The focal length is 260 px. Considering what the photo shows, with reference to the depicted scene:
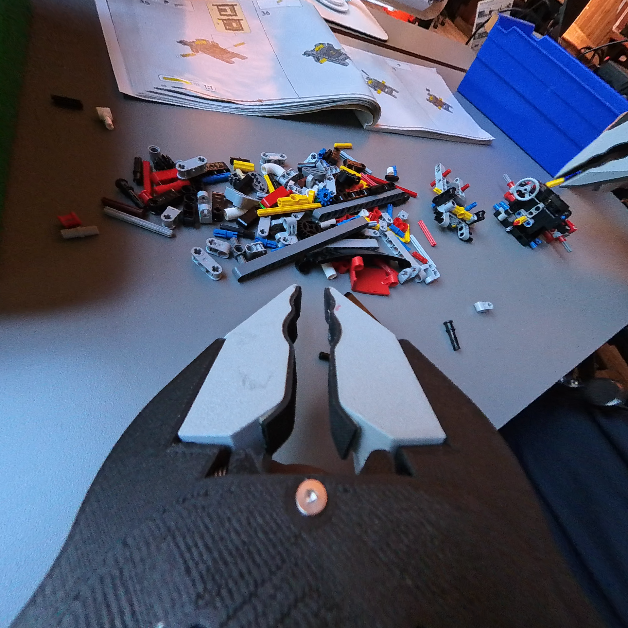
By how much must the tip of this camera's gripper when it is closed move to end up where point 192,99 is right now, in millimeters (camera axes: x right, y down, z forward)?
(-107, -175, 81)

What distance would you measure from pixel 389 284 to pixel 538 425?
21.6 centimetres

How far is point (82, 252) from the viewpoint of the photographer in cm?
14.8

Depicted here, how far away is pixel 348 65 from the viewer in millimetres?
312

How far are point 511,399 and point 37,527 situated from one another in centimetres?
28.4

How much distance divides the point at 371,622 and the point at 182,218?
0.658ft

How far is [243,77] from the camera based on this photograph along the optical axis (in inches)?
10.65

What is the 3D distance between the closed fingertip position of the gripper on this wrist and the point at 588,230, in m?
0.53

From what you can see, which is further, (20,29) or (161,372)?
(20,29)

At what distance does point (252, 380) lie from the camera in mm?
79

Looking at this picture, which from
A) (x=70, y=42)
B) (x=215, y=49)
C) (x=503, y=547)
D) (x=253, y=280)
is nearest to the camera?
(x=503, y=547)

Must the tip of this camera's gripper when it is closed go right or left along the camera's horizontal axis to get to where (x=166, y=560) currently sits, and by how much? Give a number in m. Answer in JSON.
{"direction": "left", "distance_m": 0.023}

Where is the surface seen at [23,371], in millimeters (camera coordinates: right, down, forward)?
(-129, 26, 117)

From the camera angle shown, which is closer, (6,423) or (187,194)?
(6,423)

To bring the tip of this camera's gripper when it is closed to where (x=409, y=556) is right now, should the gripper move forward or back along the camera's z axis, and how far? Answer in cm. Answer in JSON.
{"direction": "back", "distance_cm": 10.9}

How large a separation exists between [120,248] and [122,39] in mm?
231

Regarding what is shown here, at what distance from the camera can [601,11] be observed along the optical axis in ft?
6.65

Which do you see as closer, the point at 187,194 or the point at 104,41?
the point at 187,194

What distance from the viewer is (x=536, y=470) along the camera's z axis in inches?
9.43

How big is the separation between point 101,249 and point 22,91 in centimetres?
14.0

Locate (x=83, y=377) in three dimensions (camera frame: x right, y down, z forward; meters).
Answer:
(-0.108, 0.030, 0.124)

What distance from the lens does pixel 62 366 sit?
4.84 inches

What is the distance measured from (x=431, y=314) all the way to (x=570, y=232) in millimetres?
276

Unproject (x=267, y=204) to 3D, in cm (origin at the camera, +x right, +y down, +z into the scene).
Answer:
(-3.5, -8.3, 20.1)

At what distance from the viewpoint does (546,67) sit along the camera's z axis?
0.41 metres

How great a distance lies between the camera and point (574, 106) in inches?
16.28

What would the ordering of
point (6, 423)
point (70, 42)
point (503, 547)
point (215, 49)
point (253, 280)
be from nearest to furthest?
point (503, 547)
point (6, 423)
point (253, 280)
point (70, 42)
point (215, 49)
